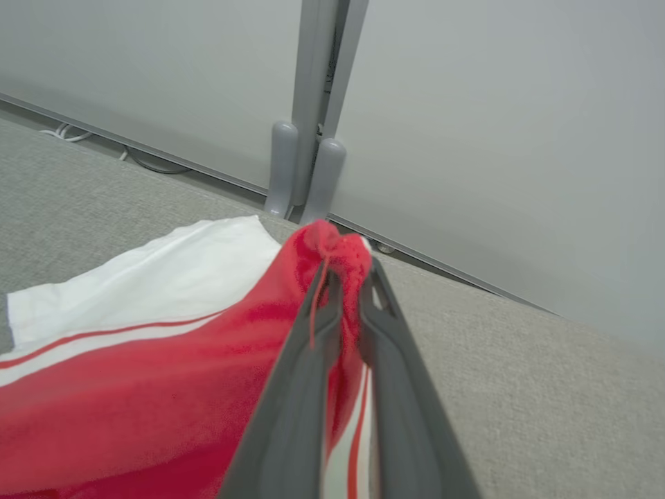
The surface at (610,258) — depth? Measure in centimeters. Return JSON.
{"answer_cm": 47}
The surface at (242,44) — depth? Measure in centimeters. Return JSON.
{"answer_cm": 38}
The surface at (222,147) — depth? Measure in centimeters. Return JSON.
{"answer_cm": 52}
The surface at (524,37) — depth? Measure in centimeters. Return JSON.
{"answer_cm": 29}
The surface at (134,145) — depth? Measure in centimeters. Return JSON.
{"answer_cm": 58}
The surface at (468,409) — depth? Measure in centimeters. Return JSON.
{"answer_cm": 20}
